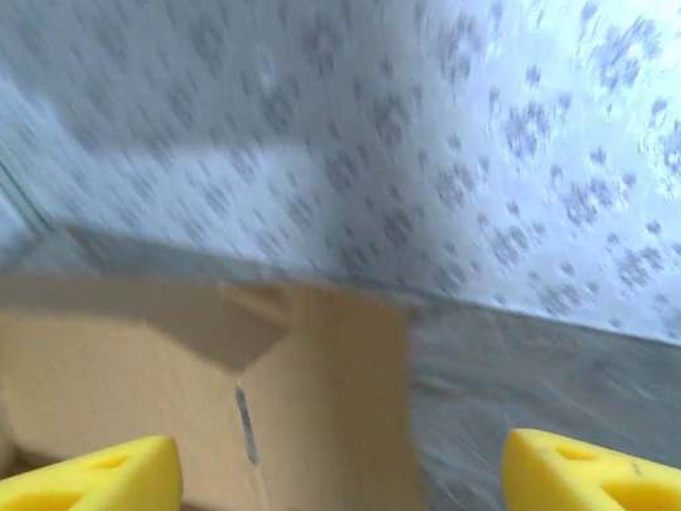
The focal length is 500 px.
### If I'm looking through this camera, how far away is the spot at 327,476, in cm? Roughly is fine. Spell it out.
twenty-two centimetres

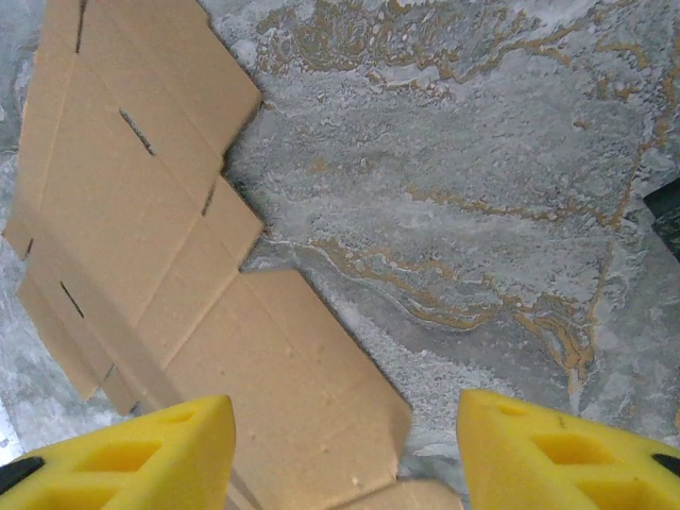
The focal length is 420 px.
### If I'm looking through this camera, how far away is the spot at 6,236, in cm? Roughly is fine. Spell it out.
forty centimetres

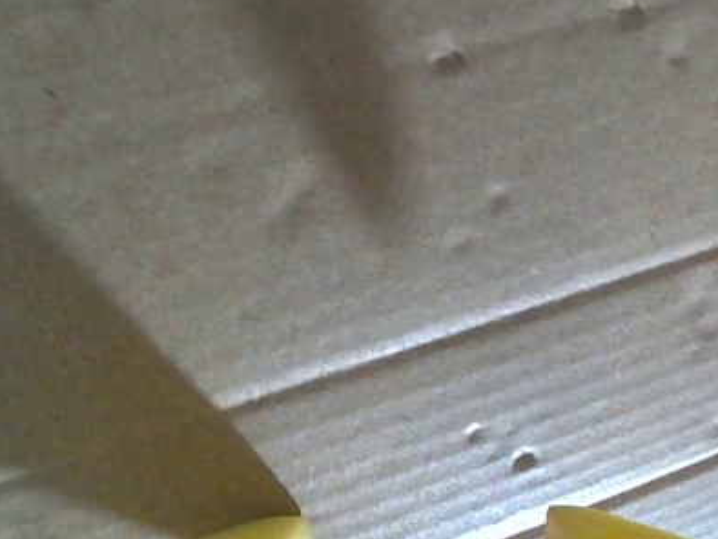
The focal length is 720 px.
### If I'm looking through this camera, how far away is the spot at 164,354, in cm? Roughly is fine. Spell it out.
seven centimetres

